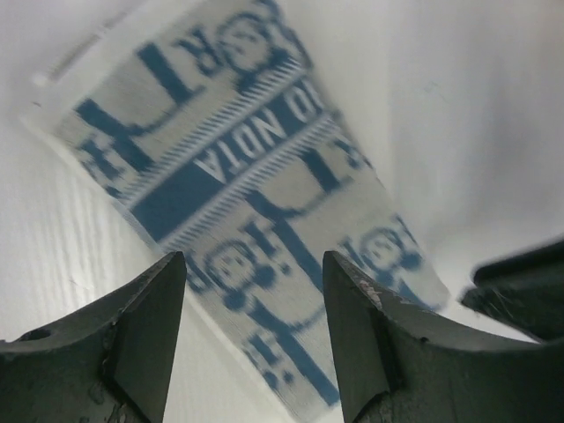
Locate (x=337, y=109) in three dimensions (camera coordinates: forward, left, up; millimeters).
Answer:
(231, -33, 61)

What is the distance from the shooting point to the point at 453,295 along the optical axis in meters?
0.275

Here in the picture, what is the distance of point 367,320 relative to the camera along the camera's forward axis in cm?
8.8

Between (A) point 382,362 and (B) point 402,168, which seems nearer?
(A) point 382,362

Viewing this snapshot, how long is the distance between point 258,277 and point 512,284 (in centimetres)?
13.0

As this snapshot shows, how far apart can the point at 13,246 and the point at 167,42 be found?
132 mm

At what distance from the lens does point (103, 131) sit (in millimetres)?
192

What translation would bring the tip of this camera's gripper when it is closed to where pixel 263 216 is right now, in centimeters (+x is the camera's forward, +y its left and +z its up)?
(7.2, -0.1, 1.6)

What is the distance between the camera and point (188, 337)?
21.9cm

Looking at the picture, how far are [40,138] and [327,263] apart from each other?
0.155m

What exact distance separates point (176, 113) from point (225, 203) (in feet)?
0.182

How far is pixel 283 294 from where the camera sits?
225 millimetres

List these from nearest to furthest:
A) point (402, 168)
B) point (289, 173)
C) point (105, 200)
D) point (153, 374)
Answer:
point (153, 374) → point (105, 200) → point (289, 173) → point (402, 168)

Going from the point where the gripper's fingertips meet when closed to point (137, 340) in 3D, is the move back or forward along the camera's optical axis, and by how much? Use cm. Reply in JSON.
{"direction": "back", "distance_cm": 6.3}

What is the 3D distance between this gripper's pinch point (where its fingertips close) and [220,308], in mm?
82

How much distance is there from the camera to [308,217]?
0.228 metres

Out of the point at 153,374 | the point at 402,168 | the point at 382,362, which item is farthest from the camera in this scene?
the point at 402,168

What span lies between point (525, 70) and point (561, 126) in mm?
52

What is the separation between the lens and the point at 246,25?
0.209 meters

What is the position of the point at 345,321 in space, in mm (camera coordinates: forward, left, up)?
(109, -18, -31)

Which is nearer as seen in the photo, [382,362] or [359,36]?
[382,362]

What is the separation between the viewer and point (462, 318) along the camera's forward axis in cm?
27.9

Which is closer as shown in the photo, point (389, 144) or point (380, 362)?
point (380, 362)

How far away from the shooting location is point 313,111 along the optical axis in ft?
0.742

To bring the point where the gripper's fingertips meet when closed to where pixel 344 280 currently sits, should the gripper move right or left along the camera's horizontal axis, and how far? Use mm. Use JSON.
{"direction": "right", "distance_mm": 29}

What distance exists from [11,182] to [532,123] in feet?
1.085

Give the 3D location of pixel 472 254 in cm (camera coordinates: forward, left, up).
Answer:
(27.6, -13.4, -3.0)
